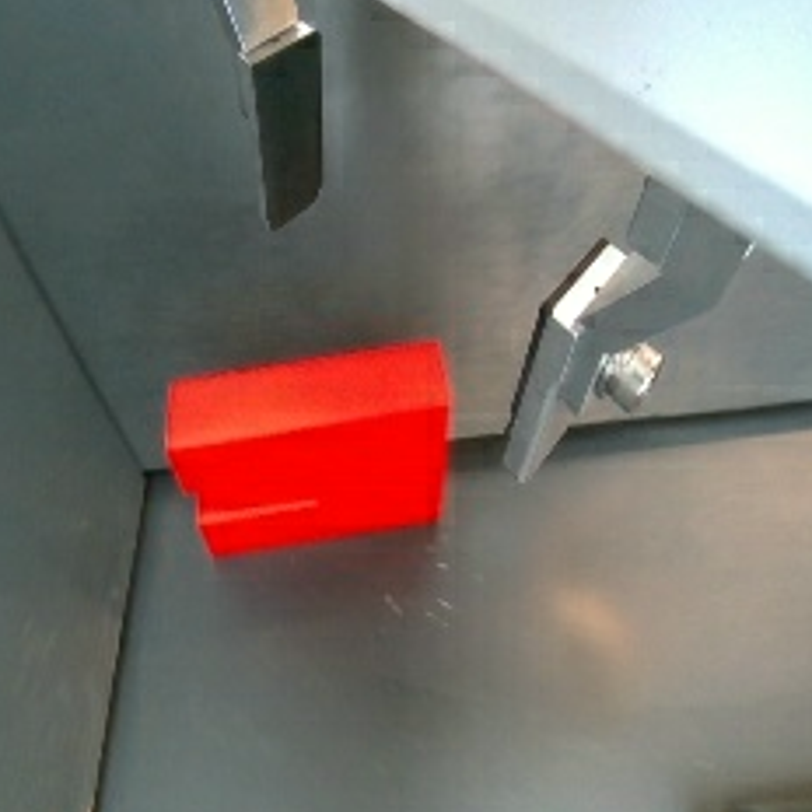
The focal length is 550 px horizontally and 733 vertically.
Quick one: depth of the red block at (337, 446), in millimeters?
about 202 millimeters

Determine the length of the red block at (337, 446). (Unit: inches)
about 3.9 inches

